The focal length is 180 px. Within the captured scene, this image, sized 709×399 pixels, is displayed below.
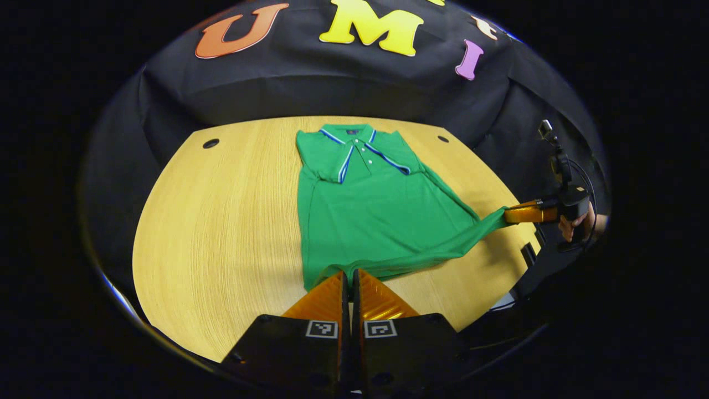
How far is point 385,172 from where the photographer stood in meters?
0.37

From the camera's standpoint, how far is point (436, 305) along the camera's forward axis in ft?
0.64

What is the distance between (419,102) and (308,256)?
2.330 feet

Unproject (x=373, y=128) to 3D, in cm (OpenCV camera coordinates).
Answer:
(6.6, -27.8, 52.9)

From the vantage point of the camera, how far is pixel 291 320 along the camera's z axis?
65mm

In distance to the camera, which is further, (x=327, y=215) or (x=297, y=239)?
(x=327, y=215)

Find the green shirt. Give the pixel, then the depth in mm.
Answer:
[365, 216], 282 mm

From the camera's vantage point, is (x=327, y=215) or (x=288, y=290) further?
(x=327, y=215)

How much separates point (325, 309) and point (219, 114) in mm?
666

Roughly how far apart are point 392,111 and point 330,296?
70.0cm

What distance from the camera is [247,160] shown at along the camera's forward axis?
0.33 metres

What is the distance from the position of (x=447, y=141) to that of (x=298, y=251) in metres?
0.69

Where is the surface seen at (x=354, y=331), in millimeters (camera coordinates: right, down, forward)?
(0, 72, 66)

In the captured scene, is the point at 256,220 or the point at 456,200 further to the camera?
the point at 456,200

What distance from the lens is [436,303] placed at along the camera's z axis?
19.6cm

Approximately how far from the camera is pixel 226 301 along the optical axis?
5.99 inches

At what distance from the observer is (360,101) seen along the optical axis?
0.53 meters

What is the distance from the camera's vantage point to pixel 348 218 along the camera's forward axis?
273 millimetres
